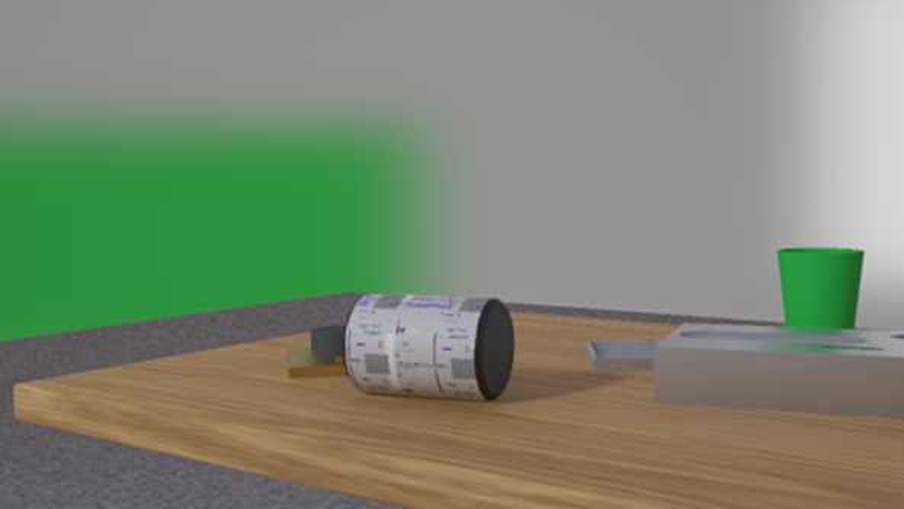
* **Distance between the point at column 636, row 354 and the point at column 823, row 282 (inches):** 6.7
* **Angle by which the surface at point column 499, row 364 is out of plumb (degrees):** 0
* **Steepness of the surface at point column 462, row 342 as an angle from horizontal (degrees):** 74
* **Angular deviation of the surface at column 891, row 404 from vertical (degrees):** 0
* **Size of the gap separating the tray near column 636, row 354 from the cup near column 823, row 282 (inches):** 4.3
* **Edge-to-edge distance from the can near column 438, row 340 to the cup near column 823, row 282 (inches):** 10.5
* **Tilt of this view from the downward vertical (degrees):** 86
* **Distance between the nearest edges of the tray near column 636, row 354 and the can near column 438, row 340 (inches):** 4.1
